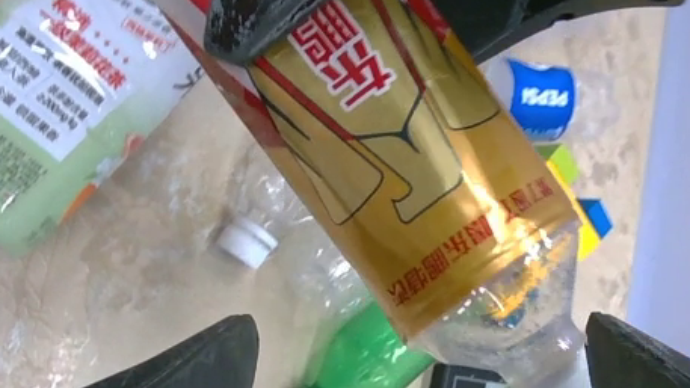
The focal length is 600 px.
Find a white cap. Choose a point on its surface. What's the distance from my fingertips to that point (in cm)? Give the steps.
Where the fingertips would meet: pixel (420, 329), depth ≈ 14.9 cm
White cap: pixel (243, 240), depth ≈ 35.2 cm
Forward = object depth - fingertip depth = 35.2 - 14.9 = 20.3 cm
Right of the fingertips ≈ -10.7 cm
Down from the fingertips ≈ -2.8 cm
Straight-line distance = √(forward² + right² + down²) = √(20.3² + (-10.7)² + (-2.8)²) = 23.1 cm
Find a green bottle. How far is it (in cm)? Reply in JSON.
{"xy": [369, 366], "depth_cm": 38.7}
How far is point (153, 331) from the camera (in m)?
0.347
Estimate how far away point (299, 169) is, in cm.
15.6
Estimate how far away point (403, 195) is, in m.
0.145
